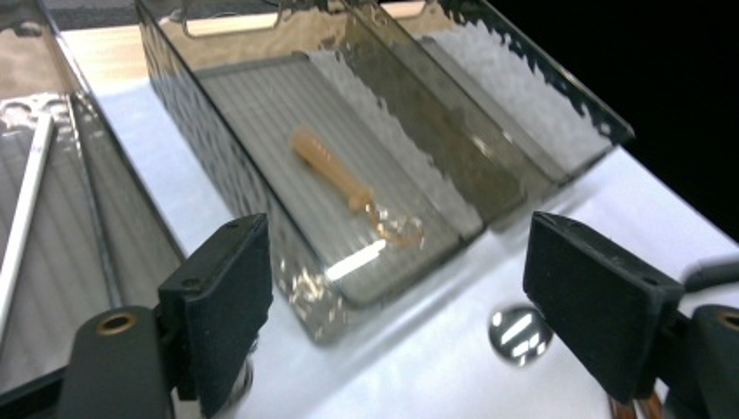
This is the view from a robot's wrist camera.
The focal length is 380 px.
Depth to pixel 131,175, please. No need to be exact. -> approx. 7 inches
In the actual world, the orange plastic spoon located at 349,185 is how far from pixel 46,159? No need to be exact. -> approx. 8 inches
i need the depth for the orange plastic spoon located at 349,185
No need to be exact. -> approx. 12 inches
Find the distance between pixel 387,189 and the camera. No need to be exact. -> approx. 12 inches
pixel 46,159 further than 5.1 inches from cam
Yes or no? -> yes
